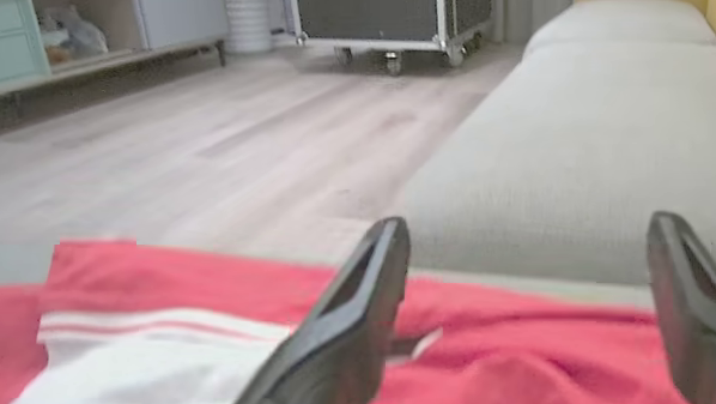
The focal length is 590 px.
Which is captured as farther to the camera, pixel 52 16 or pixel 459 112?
pixel 52 16

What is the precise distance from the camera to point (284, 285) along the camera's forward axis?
37.4 centimetres

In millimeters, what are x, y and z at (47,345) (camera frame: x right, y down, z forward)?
(-157, 75, 360)

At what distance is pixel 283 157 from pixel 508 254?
1.325m

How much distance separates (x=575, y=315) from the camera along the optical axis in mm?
312

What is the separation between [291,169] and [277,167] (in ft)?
0.165

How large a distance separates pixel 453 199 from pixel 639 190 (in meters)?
0.193

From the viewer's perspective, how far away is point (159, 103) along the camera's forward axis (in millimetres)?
2542

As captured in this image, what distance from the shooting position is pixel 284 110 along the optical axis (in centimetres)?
231.3

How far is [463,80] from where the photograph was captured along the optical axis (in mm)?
2578

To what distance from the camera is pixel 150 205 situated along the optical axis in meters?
1.589

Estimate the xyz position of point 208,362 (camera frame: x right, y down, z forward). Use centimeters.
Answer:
(-6.8, 7.6, 30.9)

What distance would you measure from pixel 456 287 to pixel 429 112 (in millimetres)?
1833

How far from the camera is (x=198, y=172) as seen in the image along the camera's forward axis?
178.9 centimetres

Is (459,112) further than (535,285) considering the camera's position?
Yes

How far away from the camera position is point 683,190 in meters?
0.540

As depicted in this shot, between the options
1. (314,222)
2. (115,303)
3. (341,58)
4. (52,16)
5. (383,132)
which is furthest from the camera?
(341,58)

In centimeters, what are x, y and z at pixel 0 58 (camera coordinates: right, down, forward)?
(-110.9, -46.2, 220.3)

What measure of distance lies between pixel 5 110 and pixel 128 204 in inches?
51.71

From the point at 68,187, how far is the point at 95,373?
1.569m

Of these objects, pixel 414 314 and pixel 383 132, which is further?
pixel 383 132

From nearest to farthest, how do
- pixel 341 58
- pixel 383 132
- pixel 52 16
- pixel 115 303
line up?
pixel 115 303 → pixel 383 132 → pixel 52 16 → pixel 341 58

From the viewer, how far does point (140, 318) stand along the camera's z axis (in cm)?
36.1
